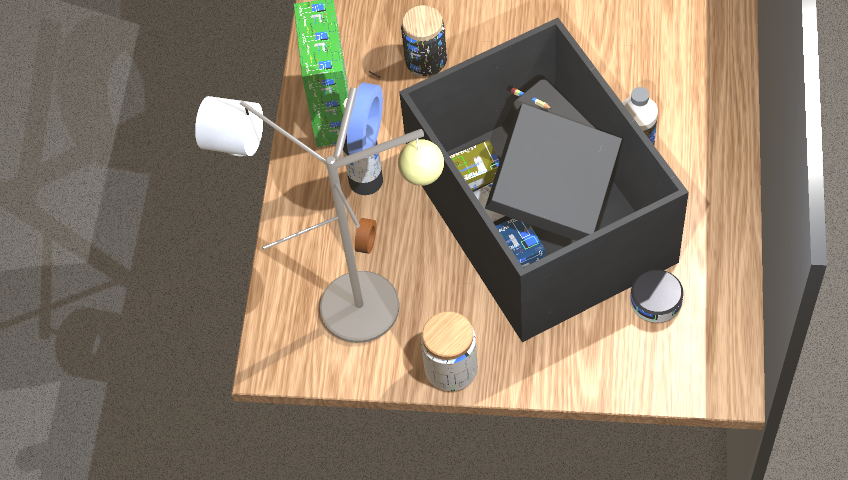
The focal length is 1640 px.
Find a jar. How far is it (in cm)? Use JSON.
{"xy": [424, 40], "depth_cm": 287.8}
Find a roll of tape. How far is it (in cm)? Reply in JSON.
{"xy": [365, 236], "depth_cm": 231.9}
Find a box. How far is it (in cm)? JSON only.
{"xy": [553, 173], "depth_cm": 260.0}
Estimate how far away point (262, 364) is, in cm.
269.1
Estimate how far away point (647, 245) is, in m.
2.628
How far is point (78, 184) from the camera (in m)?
3.641
